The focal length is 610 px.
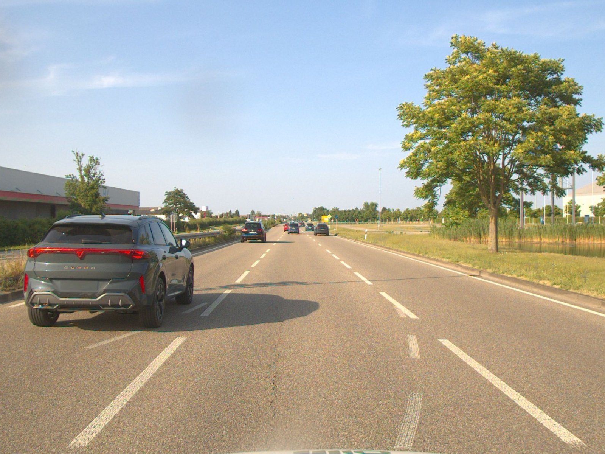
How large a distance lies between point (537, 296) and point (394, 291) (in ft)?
10.5

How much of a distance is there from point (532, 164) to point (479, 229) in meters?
37.9

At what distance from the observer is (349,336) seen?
8.47 m

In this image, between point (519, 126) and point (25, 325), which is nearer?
point (25, 325)

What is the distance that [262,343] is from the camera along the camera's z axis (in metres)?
7.98

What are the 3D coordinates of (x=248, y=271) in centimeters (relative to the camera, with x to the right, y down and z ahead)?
(-173, 137, 1968)

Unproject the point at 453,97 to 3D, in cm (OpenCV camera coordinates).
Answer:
(934, -762, 3762)

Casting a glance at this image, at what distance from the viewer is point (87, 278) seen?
7.11 metres

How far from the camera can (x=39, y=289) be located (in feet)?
23.4

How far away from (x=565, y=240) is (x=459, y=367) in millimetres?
59809

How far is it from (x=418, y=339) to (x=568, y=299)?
21.1 ft

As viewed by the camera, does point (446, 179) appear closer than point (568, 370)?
No

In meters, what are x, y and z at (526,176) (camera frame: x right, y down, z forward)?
(12.86, -2.77, 34.85)

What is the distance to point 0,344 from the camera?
7124 millimetres

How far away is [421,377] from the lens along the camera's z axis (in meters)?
6.19

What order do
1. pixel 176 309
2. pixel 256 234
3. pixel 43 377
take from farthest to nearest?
pixel 256 234 → pixel 176 309 → pixel 43 377

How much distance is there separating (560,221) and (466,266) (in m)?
44.3

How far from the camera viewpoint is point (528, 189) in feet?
128

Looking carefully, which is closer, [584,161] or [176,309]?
[176,309]

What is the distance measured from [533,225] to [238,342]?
62148mm

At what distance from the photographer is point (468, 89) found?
33.3 m

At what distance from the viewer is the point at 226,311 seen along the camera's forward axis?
10.7m

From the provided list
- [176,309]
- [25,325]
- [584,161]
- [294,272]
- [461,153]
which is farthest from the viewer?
[584,161]
